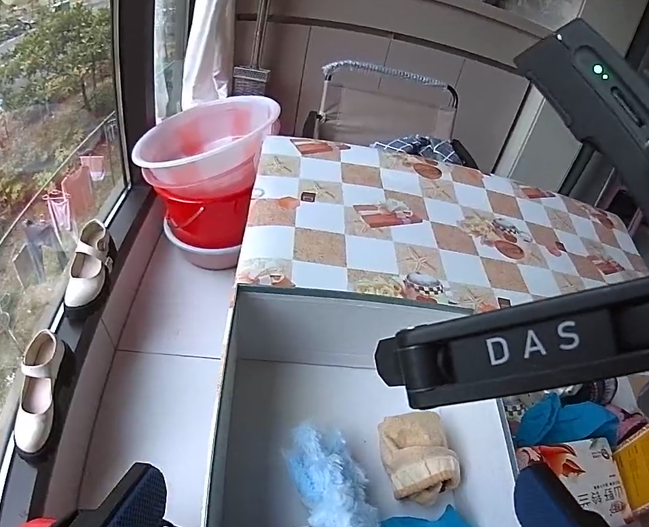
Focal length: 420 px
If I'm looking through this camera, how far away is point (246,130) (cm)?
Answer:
117
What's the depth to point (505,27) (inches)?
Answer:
50
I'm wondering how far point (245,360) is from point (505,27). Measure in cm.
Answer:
152
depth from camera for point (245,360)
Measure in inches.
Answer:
15
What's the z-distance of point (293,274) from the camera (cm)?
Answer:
48
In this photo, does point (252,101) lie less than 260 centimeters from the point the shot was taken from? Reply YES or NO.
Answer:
YES
